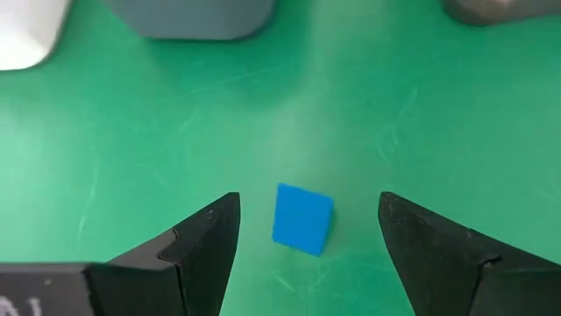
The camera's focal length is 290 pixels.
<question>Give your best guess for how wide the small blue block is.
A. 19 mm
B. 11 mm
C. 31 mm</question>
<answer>C</answer>
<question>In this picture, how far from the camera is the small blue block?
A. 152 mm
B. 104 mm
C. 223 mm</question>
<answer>A</answer>
